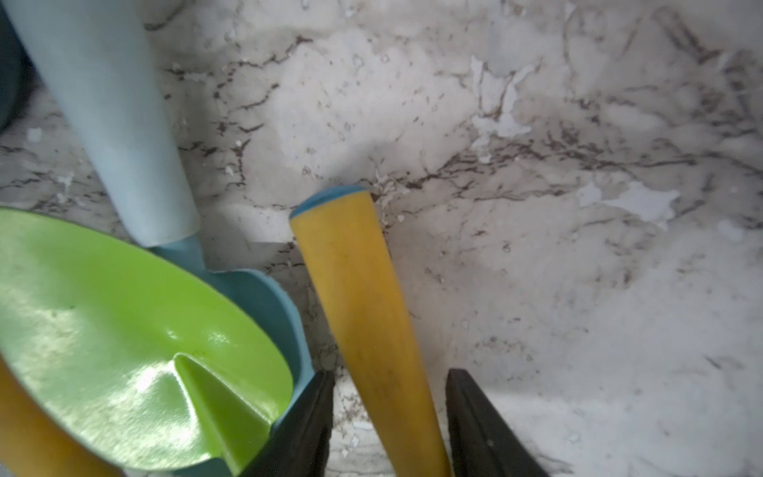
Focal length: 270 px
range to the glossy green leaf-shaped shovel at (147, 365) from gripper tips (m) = 0.083
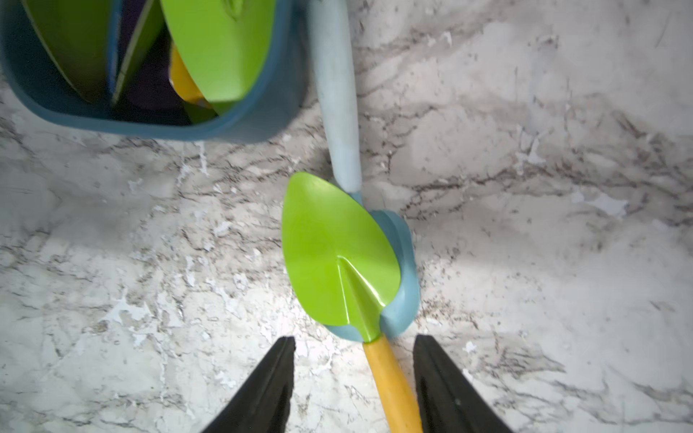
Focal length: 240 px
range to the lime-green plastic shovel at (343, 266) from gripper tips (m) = 0.068
